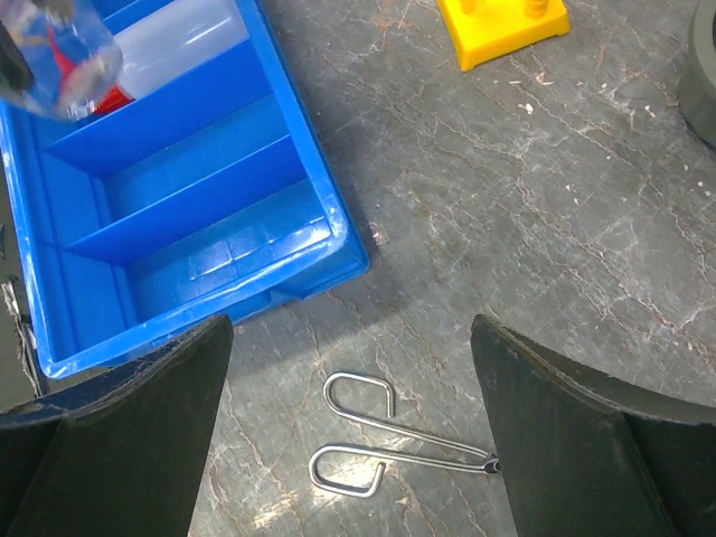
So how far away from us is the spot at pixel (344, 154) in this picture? Its depth is about 0.332 metres.
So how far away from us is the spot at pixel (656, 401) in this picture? Its depth is about 0.078 metres.
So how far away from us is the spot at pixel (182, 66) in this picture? Its depth is about 0.322 metres.
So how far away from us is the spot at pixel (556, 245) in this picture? Its depth is about 0.285 metres.
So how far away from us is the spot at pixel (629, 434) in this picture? Its depth is about 0.065 metres.
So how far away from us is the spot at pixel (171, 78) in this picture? Its depth is about 0.325 metres.
